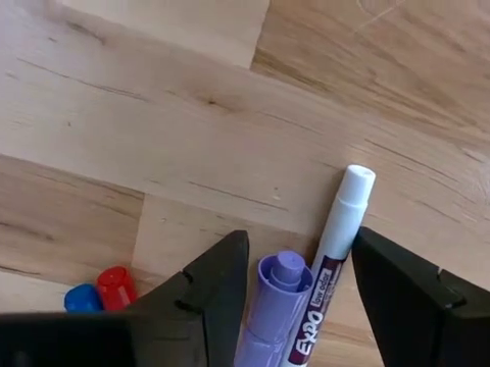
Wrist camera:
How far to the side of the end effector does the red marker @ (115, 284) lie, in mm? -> 59 mm left, more or less.
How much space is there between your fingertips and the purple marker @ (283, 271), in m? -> Around 0.014 m, I'd say.
